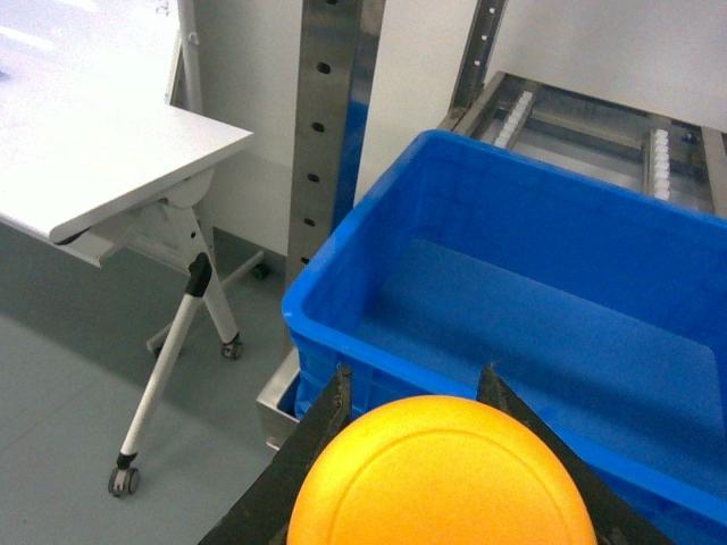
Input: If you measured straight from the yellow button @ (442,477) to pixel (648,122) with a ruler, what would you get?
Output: roughly 44.1 inches
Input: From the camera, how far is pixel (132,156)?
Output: roughly 32.3 inches
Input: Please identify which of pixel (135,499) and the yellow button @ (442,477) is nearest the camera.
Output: the yellow button @ (442,477)
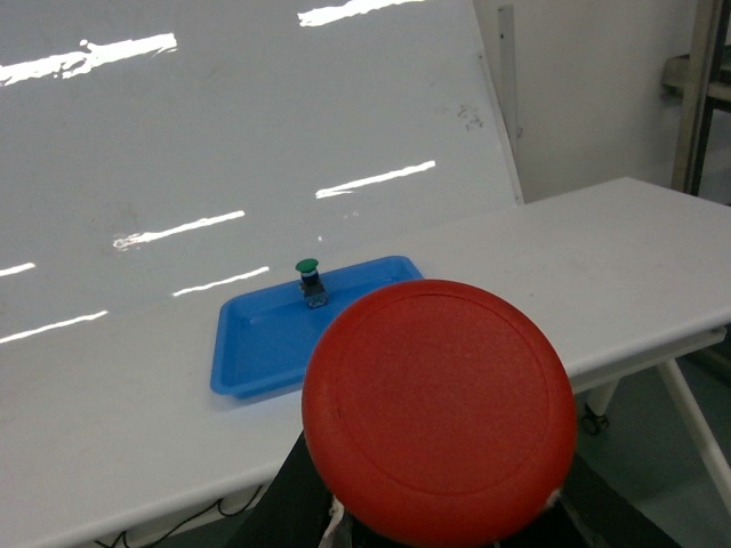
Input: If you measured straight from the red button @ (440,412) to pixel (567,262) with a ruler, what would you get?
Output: roughly 29.8 inches
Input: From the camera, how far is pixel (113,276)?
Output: roughly 34.6 inches
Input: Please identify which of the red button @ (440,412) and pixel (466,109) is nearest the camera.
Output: the red button @ (440,412)
